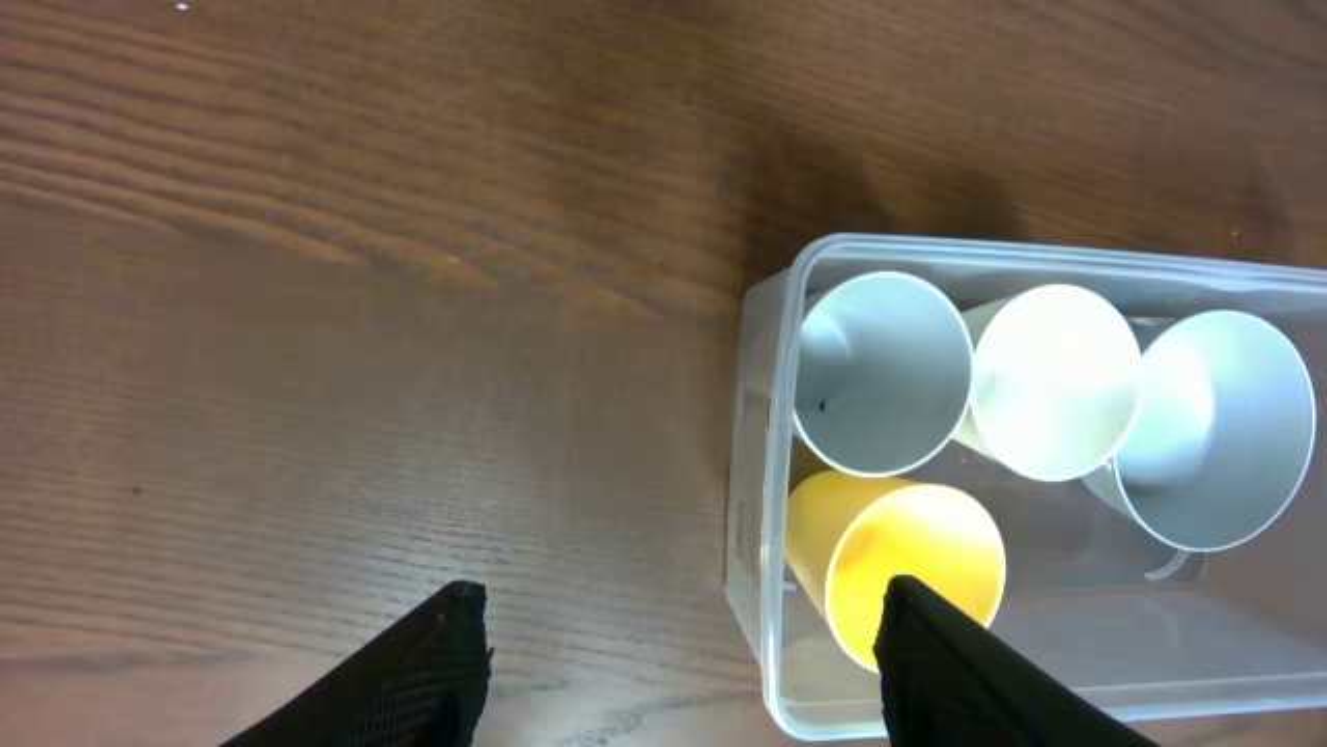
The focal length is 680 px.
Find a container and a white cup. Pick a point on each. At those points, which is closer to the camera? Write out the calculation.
Container: at (1182, 633), depth: about 37.4 cm
White cup: at (1058, 360), depth: about 28.1 cm
Comparison: 28.1 < 37.4
Answer: white cup
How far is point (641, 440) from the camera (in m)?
0.329
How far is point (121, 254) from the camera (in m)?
0.281
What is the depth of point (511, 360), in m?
0.315
